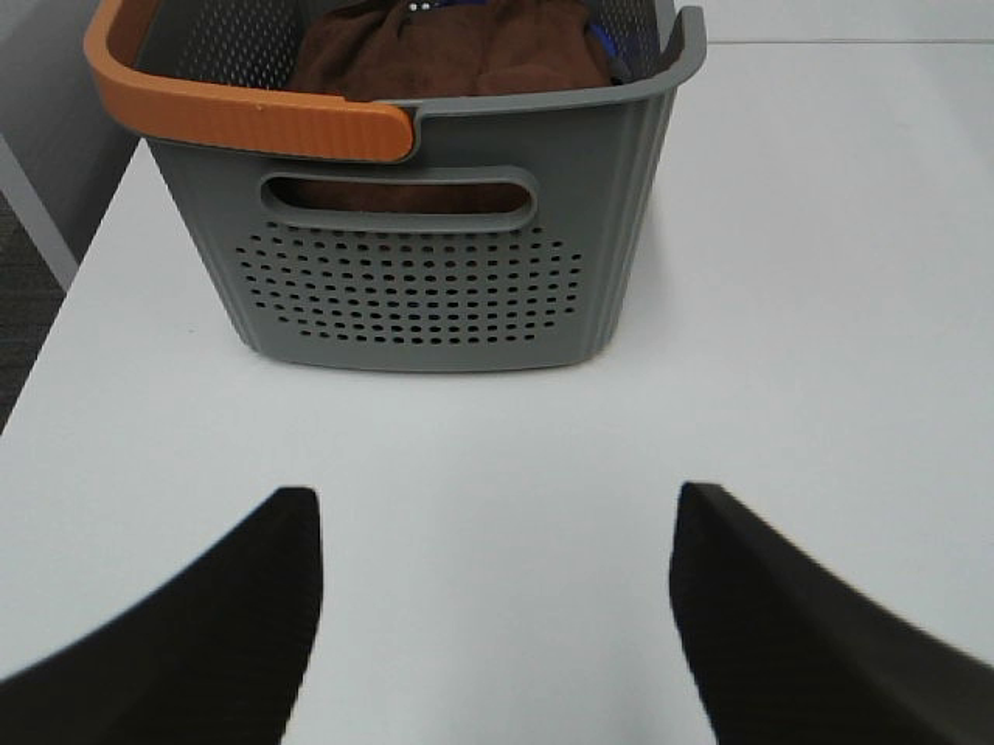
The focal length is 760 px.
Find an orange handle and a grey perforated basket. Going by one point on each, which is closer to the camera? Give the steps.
Orange handle: pixel (284, 123), depth ≈ 29.9 cm
Grey perforated basket: pixel (508, 291), depth ≈ 38.5 cm
Depths: 29.9 < 38.5
Closer to the camera: orange handle
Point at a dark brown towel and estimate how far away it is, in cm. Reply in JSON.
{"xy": [375, 50], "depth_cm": 48.1}
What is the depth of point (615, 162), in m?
0.33
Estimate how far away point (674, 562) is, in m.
0.12
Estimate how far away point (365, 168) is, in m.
0.32
